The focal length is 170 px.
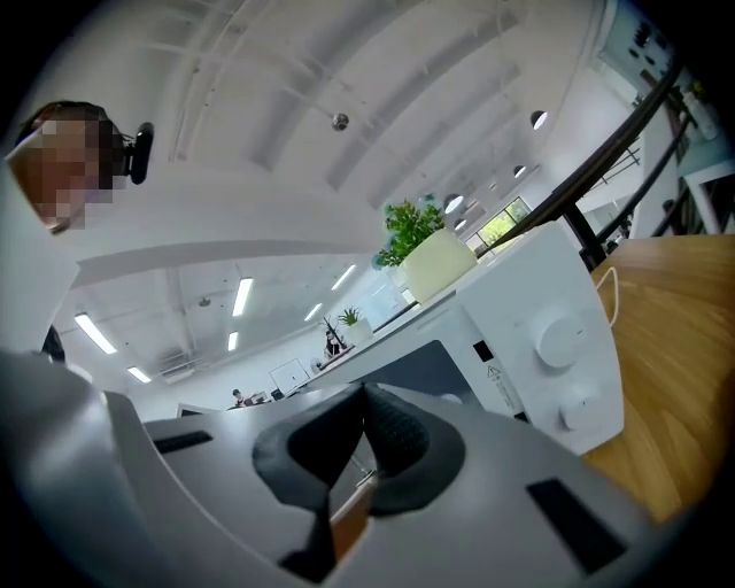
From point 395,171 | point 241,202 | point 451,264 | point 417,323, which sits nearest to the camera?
point 417,323

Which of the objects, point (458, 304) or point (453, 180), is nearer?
point (458, 304)

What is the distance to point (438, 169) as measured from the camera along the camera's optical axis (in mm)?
3469

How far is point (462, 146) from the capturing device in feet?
9.825

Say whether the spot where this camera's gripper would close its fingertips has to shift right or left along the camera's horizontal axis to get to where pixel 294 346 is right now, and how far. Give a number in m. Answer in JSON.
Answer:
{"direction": "left", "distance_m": 2.162}

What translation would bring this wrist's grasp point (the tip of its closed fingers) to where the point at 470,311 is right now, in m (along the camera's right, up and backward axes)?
(0.087, 0.042, -0.015)

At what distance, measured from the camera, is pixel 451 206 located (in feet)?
11.071

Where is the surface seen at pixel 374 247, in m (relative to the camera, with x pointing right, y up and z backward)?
(0.141, 0.869, -2.924)

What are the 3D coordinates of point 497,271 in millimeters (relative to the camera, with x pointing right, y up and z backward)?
(93, 19, -106)

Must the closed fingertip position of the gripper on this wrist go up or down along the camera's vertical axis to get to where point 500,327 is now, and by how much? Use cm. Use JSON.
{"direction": "up", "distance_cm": 3.0}

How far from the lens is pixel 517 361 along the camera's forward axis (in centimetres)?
10.5

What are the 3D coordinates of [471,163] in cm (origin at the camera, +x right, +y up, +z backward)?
(272.6, 349.9, -343.8)

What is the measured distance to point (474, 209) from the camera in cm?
447.3

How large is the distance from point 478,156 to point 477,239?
2.355 meters

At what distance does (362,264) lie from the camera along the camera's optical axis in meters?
4.979

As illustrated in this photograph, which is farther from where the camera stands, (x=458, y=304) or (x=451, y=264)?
(x=451, y=264)

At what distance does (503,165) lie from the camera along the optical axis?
131.90 inches

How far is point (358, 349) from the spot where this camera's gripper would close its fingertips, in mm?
120

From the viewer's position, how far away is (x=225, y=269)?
257.0 cm

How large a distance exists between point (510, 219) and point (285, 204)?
18.636 feet

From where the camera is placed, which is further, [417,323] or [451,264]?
[451,264]

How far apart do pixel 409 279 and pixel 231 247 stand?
145.3 cm

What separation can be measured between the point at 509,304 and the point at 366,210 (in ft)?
13.483

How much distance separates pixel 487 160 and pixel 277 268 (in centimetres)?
588.5

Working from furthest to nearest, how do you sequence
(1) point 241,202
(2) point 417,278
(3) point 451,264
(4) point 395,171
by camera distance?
(4) point 395,171 > (1) point 241,202 > (2) point 417,278 > (3) point 451,264

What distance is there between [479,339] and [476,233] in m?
5.900

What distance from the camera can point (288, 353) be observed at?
464.3 cm
